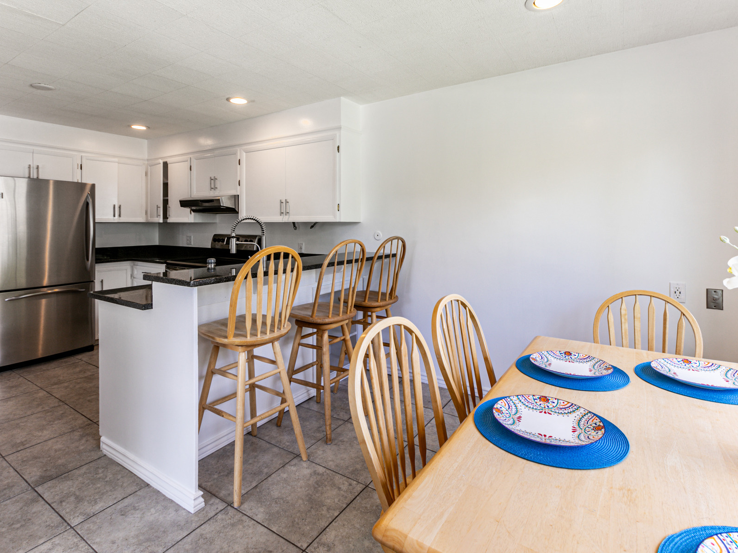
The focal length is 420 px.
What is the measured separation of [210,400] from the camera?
7.26ft

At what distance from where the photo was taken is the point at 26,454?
2.18 m

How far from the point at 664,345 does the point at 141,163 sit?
201 inches

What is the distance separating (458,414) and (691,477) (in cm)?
61

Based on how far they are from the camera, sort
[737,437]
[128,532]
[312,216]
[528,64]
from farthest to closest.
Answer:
[312,216] > [528,64] > [128,532] > [737,437]

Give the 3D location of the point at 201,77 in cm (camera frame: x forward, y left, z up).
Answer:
(281, 113, 134)

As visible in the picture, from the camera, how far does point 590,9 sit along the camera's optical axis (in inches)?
79.7

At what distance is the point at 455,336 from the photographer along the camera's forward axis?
1.54 meters

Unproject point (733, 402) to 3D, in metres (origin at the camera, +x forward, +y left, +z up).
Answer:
(1.21, -1.03, -0.36)

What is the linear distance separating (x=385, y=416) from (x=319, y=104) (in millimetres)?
2902

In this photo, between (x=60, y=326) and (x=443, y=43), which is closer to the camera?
(x=443, y=43)

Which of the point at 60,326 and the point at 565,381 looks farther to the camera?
the point at 60,326

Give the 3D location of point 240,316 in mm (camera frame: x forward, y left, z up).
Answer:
(2215, 682, -212)

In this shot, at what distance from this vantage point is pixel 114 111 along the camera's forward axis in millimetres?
3606

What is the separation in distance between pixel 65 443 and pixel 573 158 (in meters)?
3.42

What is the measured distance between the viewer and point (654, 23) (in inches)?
84.9

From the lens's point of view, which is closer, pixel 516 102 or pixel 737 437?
pixel 737 437

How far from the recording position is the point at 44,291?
3.52 meters

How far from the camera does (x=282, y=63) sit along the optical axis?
8.50 ft

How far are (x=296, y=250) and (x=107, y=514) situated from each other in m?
2.67

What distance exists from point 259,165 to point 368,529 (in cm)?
307

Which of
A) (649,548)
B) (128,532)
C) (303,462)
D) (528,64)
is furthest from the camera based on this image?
(528,64)

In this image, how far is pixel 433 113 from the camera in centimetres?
314
